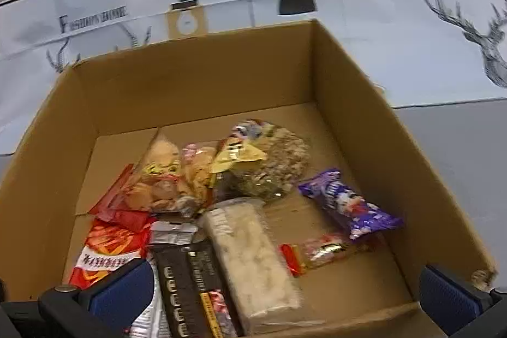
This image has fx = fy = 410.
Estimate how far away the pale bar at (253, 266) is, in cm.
27.1
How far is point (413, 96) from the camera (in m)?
0.53
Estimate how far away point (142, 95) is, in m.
0.43
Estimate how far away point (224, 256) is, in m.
0.27
